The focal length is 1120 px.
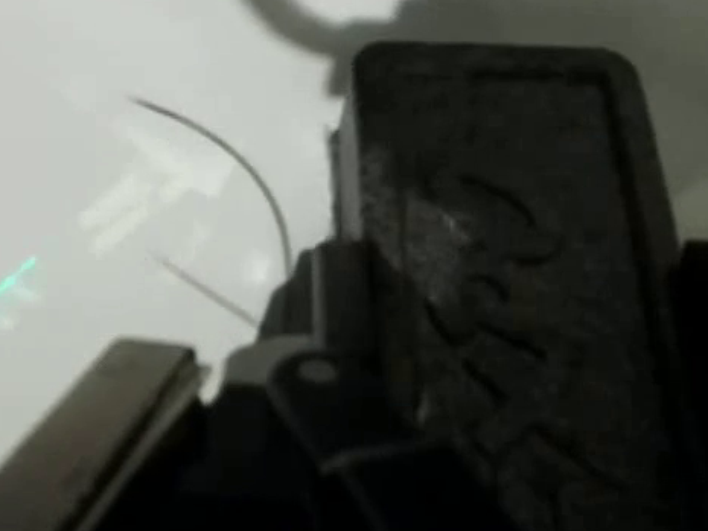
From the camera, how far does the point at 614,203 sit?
0.565 feet

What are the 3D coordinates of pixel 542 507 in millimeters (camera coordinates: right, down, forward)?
(24, 31, 147)

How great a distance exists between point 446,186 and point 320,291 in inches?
1.24

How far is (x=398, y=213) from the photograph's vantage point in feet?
0.547

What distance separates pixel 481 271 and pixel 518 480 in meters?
0.031

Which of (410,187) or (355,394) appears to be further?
(410,187)

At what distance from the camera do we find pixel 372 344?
141 millimetres

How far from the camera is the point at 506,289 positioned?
16.2 centimetres

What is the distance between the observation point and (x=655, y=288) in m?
0.162

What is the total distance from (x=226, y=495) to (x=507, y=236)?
6.7cm

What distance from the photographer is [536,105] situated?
0.181 meters

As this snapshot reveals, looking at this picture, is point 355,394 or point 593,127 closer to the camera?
point 355,394

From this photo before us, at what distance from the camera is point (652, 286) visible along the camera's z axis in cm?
16.2

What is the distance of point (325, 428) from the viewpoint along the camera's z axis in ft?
0.374

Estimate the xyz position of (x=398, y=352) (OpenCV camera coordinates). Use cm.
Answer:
(0.6, 1.2, 15.7)
